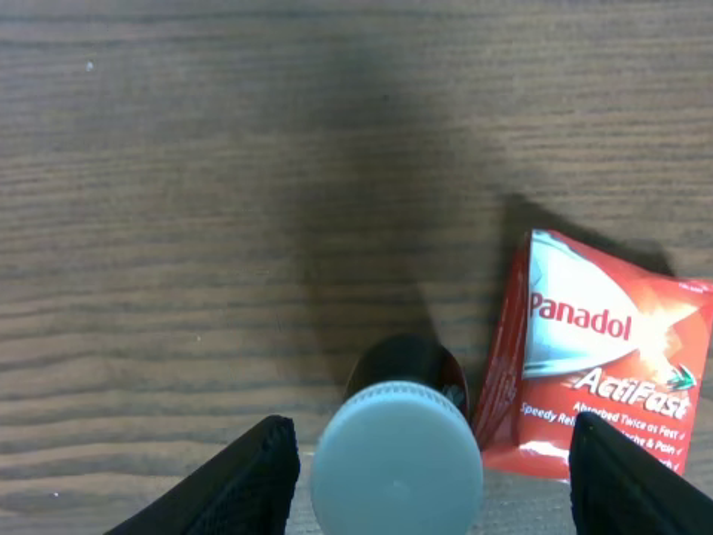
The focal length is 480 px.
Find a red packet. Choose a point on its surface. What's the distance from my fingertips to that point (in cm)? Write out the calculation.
Where the fingertips would meet: pixel (415, 438), depth ~ 9.5 cm
Red packet: pixel (603, 327), depth ~ 15.9 cm
Forward = object depth - fingertip depth = 15.9 - 9.5 = 6.4 cm
Right of the fingertips ~ 6.1 cm
Down from the fingertips ~ -1.4 cm
Straight-line distance = sqrt(forward**2 + right**2 + down**2) = sqrt(6.4**2 + 6.1**2 + (-1.4)**2) = 9.0 cm
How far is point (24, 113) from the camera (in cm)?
20.7
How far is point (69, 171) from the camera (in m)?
0.203
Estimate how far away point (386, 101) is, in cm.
21.1
